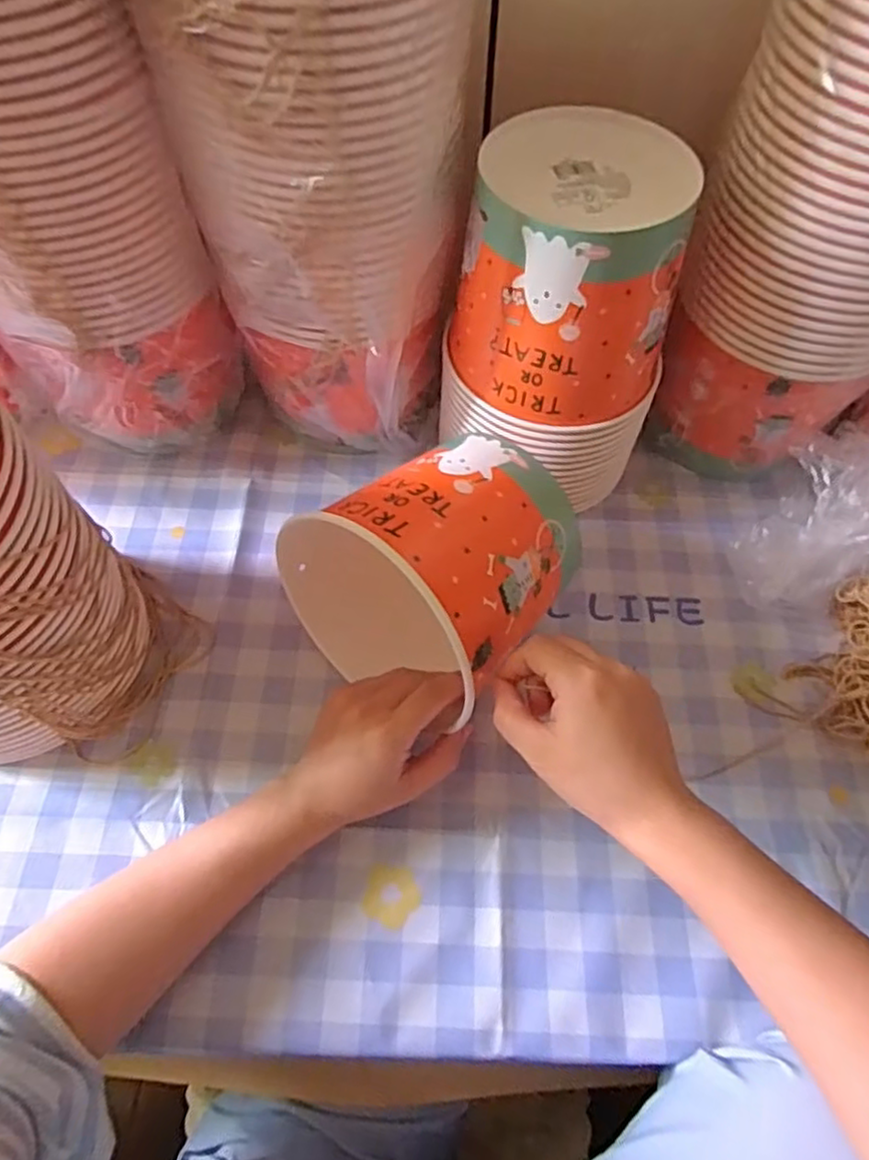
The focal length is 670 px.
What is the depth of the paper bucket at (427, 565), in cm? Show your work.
Edge pixels: (514, 445), (344, 680)
True span ~ 18.8 cm
Span in the image = sqrt((514 - 344)**2 + (680 - 445)**2) = 290 px
Distance from the camera = focal length * true span / span in the image = 670 * 18.8 / 290 = 43.4 cm
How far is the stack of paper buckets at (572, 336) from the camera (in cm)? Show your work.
Edge pixels: (664, 127), (577, 511)
True span ~ 28.2 cm
Span in the image = sqrt((664 - 577)**2 + (511 - 127)**2) = 394 px
Distance from the camera = focal length * true span / span in the image = 670 * 28.2 / 394 = 48.0 cm
